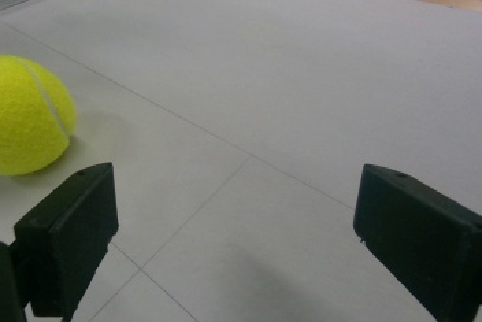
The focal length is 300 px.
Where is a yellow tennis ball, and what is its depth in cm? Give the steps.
Location: (0, 114)
Endpoints: (3, 55), (3, 174)
Apparent size = 174 - 55 = 119 px
Actual size ~ 6.2 cm
Depth = focal length * actual size / apparent size = 300 * 6.2 / 119 = 15.6 cm
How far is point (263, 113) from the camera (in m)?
0.214
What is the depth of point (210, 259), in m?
0.145
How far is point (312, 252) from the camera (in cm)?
14.5
